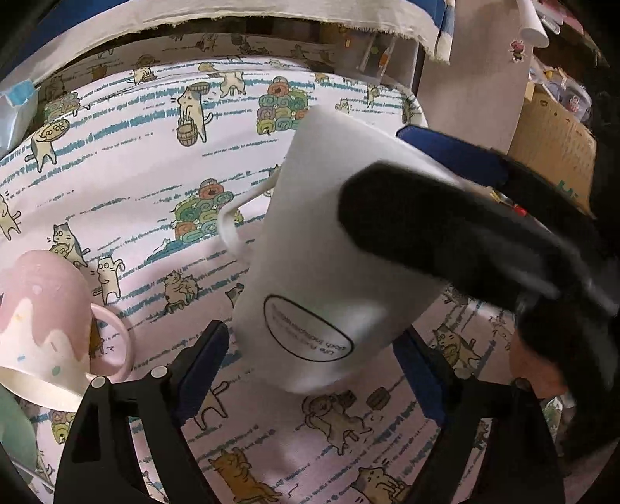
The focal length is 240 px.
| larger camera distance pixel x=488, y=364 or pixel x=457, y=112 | pixel x=457, y=112 |
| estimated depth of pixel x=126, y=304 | 15.4 centimeters |
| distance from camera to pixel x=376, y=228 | 4.1 centimeters |
